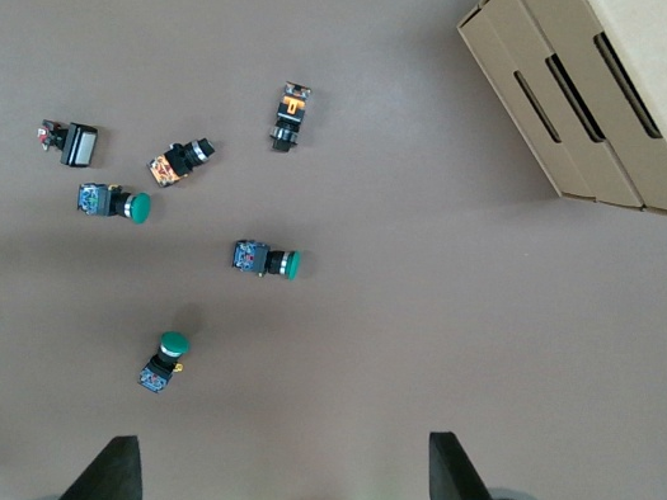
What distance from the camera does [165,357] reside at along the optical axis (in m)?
0.624

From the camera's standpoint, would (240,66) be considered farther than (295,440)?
No

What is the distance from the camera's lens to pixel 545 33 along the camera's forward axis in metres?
0.414

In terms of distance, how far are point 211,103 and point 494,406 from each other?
1.783ft

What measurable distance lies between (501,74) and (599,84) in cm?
17.2

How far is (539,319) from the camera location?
64.8 centimetres

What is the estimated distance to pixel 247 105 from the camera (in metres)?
0.592

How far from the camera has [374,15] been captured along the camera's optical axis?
0.574 metres

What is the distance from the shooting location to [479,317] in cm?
64.8

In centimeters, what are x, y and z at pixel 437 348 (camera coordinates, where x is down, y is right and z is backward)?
(13.1, 13.8, -65.5)

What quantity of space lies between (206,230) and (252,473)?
35.6 centimetres

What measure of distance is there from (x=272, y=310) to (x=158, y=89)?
307 mm

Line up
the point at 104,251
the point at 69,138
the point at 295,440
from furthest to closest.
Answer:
the point at 295,440 → the point at 104,251 → the point at 69,138

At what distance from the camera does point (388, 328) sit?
649 mm

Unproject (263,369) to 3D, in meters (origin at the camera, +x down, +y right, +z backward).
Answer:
(0.163, -0.095, -0.659)

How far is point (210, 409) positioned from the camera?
67.0 cm

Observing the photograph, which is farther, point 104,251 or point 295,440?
point 295,440

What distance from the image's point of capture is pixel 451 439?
0.139 metres

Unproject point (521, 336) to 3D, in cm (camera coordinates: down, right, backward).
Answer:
(11.5, 24.8, -65.3)

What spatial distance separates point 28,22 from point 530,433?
32.67 inches

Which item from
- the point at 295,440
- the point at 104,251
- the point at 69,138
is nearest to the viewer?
the point at 69,138

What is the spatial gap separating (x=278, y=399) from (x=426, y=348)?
21.2cm

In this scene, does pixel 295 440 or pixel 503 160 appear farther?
pixel 295 440
